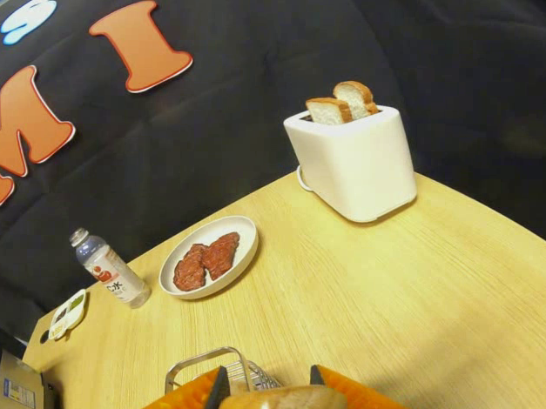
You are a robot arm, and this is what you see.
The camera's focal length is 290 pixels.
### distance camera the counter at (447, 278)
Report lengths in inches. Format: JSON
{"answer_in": 9.7}

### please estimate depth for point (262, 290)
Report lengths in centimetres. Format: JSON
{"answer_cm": 36.0}

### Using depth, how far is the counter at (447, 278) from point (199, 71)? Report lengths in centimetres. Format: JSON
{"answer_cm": 62.7}

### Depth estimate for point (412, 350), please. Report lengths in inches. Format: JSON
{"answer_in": 7.7}

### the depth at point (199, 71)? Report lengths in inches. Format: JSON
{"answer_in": 21.6}

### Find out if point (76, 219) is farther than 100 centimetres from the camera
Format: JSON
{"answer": false}

